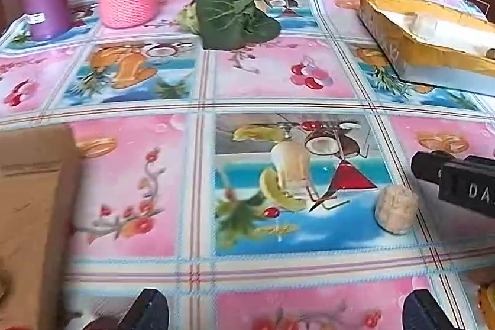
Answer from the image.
If the cardboard tray seen at <9, 180> were pushed directly away from the centre of the photo, which way would it move in the image, right or left? Return JSON. -> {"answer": "left"}
If a marble started at the pale chunk and rolled straight toward the right edge of the photo, would it cross the photo's centre line? Return JSON. -> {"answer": "no"}
